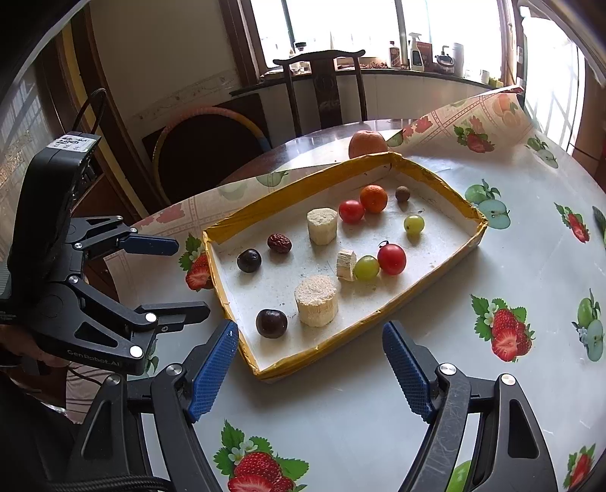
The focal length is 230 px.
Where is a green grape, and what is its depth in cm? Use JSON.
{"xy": [367, 267], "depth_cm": 22.1}
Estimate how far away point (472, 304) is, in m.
0.196
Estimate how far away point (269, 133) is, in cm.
115.4
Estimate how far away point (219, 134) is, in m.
1.108
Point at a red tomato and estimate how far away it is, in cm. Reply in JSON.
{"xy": [350, 209], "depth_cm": 27.4}
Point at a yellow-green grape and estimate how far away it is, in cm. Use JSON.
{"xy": [413, 223], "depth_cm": 25.1}
